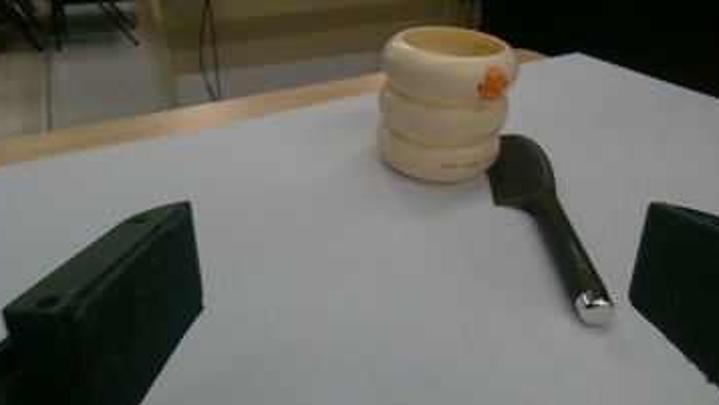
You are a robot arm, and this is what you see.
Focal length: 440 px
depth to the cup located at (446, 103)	30.3 cm.
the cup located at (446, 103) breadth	9.6 cm.
